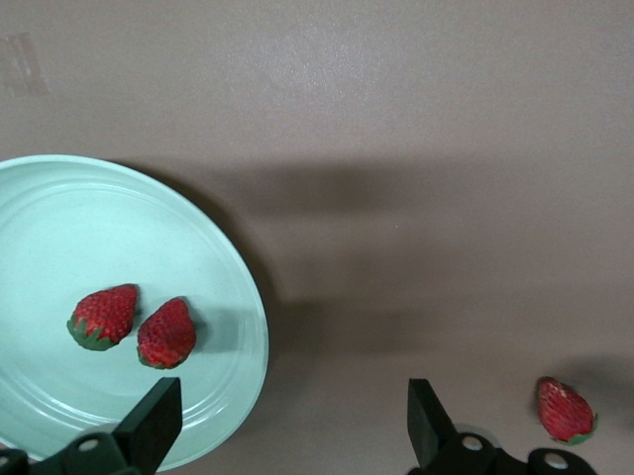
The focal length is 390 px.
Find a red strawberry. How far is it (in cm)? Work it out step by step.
Position in the image: (100, 322)
Opposite edges: (94, 293), (119, 342)
Apparent size = sqrt((119 - 94)**2 + (342 - 293)**2) = 55 px
Physical size ~ 3.1 cm
Depth = focal length * physical size / apparent size = 390 * 3.1 / 55 = 22.0 cm
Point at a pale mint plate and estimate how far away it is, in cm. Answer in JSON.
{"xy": [89, 225], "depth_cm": 21.6}
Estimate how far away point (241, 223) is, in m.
0.220
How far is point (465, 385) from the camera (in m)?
0.248
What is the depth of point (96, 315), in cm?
21.4
